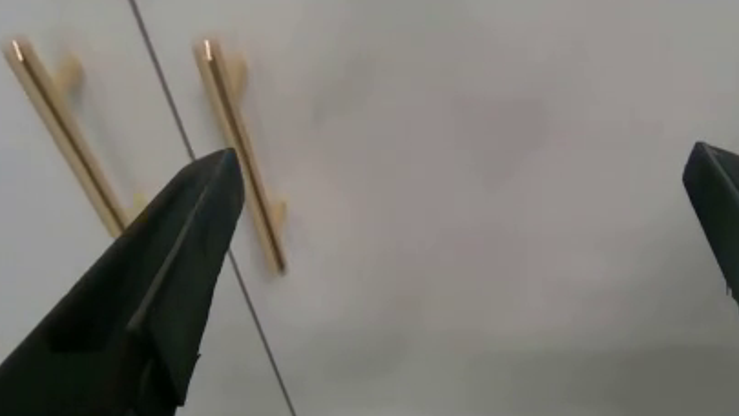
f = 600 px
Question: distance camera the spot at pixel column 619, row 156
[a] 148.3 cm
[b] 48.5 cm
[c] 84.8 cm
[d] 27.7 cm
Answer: [d]

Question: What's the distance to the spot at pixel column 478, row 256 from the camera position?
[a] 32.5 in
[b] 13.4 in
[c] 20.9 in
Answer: [b]

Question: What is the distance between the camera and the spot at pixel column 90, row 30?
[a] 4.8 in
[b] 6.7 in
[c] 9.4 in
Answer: [c]

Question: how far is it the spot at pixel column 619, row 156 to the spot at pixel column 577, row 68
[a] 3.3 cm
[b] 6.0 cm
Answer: [b]

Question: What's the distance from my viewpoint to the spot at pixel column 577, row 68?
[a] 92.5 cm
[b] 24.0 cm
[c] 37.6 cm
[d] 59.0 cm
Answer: [b]

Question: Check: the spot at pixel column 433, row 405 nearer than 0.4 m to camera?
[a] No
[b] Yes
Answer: [a]

